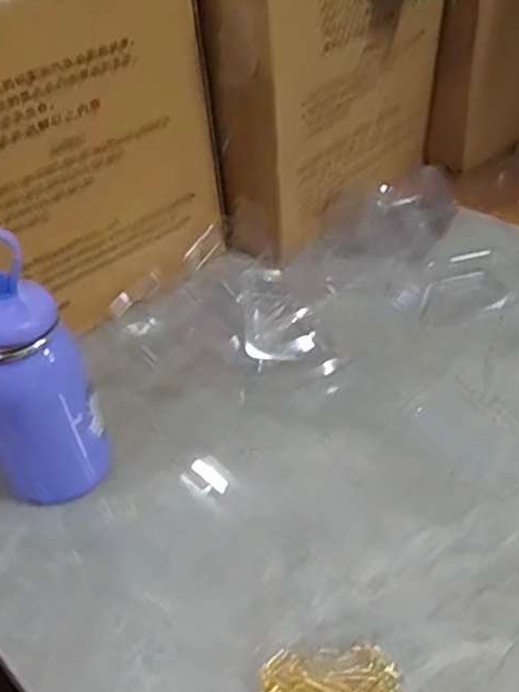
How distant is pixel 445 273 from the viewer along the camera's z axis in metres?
0.649

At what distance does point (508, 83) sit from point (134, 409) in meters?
0.593

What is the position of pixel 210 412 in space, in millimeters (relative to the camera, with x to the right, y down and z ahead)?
(-40, 54, 528)

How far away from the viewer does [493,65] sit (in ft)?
2.538

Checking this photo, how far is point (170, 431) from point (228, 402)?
0.053 meters

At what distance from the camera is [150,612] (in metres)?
0.395

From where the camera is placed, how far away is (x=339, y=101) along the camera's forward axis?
641 mm

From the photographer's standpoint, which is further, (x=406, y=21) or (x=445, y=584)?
(x=406, y=21)

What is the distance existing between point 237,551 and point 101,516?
100 millimetres

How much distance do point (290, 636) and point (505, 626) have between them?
122 mm

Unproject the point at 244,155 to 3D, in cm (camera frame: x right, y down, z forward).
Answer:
(-1.5, -17.6, 63.0)

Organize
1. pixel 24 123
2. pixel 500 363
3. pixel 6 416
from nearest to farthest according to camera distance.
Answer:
pixel 6 416 < pixel 24 123 < pixel 500 363

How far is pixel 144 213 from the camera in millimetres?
607

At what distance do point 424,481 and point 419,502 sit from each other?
2.0 cm

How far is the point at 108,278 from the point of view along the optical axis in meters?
0.607

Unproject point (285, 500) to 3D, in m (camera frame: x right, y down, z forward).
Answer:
(0.018, 0.107, 0.456)

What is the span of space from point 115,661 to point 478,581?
0.722ft

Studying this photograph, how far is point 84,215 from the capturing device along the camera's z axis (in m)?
0.565

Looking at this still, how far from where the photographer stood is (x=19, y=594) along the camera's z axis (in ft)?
1.358

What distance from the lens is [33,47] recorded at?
0.474 metres

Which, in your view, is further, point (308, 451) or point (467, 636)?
point (308, 451)

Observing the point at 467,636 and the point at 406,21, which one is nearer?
the point at 467,636

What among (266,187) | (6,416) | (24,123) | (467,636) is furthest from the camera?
(266,187)
